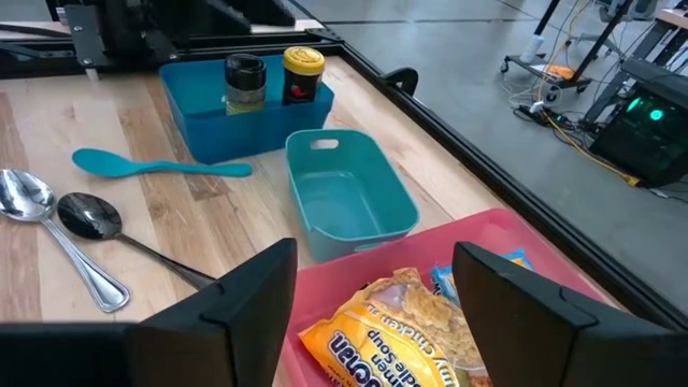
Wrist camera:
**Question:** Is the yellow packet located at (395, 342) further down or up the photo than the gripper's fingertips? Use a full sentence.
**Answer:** The yellow packet located at (395, 342) is further down in the photo.

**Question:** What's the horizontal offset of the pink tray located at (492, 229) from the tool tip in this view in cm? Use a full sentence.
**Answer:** Lining my fingers up with the pink tray located at (492, 229) takes a sideways move of 13.9 centimetres right.

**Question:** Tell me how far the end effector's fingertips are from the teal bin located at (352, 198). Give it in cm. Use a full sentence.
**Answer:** The separation between the fingertips and the teal bin located at (352, 198) measures 30.1 centimetres.

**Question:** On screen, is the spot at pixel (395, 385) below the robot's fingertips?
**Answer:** Yes.

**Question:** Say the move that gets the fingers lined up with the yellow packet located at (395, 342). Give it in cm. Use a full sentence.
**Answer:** In the wrist camera view, aligning the jaws with the yellow packet located at (395, 342) takes a move of 2.6 centimetres right and 13.3 centimetres down.

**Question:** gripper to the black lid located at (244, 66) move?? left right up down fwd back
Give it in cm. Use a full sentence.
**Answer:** I can touch the black lid located at (244, 66) with my fingertips by moving 11.8 centimetres left, 5.4 centimetres up and 30.2 centimetres forward.

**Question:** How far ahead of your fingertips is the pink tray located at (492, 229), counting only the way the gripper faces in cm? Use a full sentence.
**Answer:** Counting only the direction the gripper points, the pink tray located at (492, 229) is ahead of the jaw tips by 22.3 centimetres.

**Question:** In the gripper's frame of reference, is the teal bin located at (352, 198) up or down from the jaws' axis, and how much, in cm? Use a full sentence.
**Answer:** The up/down move of the end effector in its own frame that lines it up with the teal bin located at (352, 198) is 9.2 centimetres down.

